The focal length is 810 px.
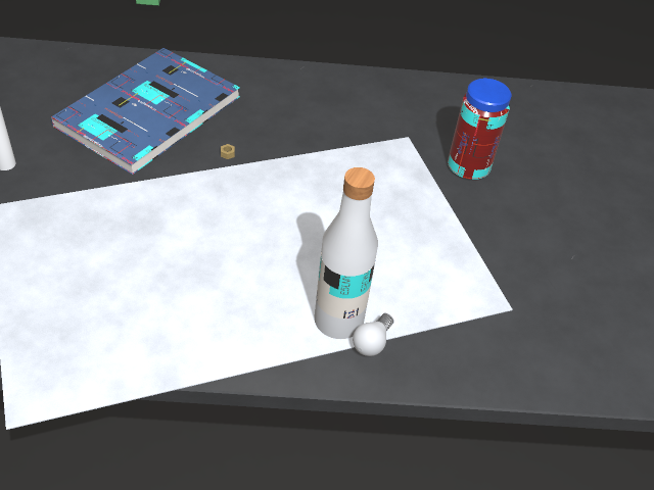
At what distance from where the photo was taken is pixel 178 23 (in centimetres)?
255.3

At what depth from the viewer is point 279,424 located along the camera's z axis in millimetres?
1623

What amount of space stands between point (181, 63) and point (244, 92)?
0.110m

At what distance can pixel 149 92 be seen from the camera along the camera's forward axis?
120.3 centimetres

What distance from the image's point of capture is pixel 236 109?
4.001ft

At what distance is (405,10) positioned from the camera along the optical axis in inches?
106.68

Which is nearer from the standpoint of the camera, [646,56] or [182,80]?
[182,80]

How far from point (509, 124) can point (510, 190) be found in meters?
0.152

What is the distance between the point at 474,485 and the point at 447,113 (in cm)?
74.8

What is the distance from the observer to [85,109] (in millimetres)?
1164

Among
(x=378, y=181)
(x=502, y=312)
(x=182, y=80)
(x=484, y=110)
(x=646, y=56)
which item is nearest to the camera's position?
(x=502, y=312)

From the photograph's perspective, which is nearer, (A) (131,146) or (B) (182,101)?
(A) (131,146)

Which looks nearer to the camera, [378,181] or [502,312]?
[502,312]

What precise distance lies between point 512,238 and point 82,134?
611 mm

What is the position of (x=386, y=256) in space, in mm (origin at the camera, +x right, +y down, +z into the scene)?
(77, 15, 1039)

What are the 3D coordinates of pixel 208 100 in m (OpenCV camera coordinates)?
(-0.176, -0.215, 1.200)

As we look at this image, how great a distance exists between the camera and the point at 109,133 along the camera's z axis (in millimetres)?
1134

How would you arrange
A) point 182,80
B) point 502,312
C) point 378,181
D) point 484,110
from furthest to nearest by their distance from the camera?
point 182,80
point 378,181
point 484,110
point 502,312

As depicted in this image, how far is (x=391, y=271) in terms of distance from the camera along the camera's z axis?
3.358 feet

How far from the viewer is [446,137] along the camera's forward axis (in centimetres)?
121.4

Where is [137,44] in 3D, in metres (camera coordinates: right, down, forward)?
(-0.579, -0.613, 2.462)

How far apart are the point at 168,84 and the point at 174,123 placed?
0.093 m

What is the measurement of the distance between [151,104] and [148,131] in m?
0.060
